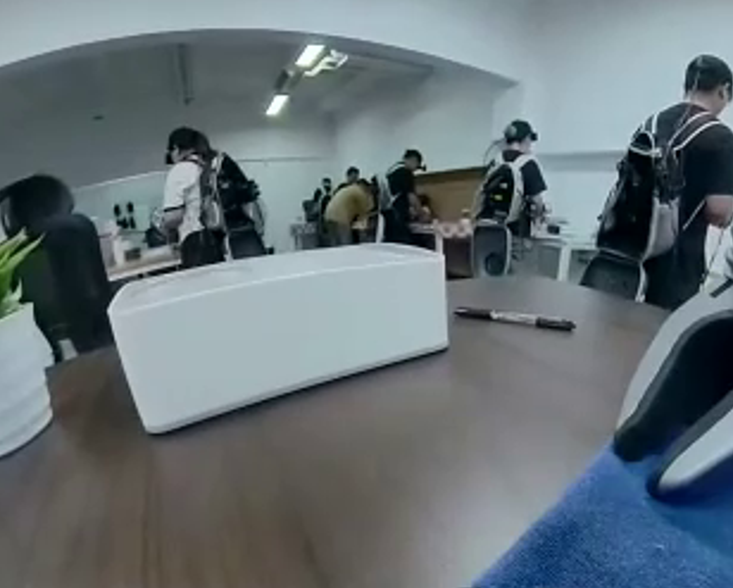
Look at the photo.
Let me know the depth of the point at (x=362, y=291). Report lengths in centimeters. The point at (x=362, y=291) sits about 29.2 cm away.
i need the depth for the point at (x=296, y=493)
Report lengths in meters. Around 0.165 m.
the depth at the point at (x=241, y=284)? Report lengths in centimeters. Looks like 25.6 cm.
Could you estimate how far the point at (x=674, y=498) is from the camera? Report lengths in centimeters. Its depth is about 9.4 cm.
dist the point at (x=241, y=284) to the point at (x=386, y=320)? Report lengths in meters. Straight line: 0.113 m.
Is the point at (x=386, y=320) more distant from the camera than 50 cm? No.
